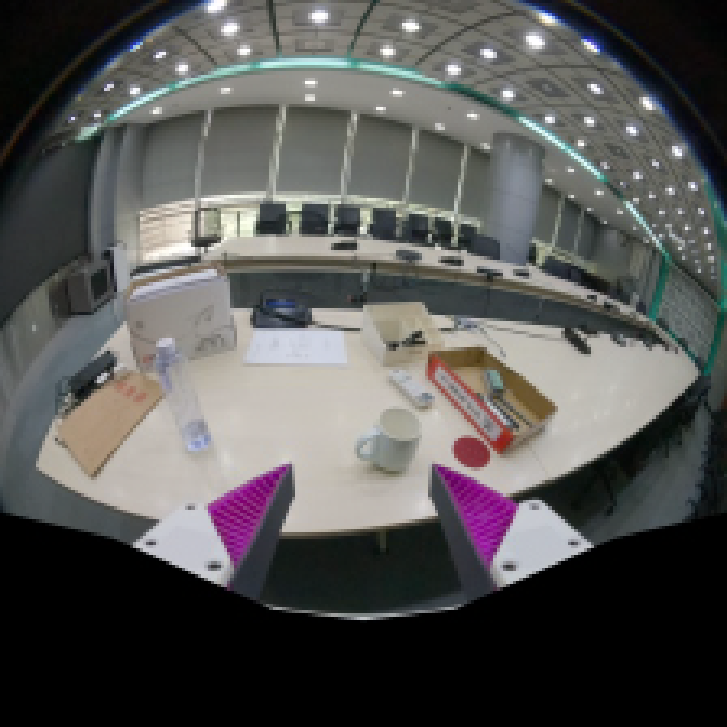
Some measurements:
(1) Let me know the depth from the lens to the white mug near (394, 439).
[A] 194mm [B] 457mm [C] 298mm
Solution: B
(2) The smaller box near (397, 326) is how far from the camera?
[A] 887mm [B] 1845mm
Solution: A
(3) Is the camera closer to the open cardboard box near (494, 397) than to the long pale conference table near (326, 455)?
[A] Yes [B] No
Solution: B
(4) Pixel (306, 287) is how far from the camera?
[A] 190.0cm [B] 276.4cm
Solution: B
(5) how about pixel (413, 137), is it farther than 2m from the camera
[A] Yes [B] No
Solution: A
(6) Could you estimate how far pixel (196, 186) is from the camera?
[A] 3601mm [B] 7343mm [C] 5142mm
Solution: A
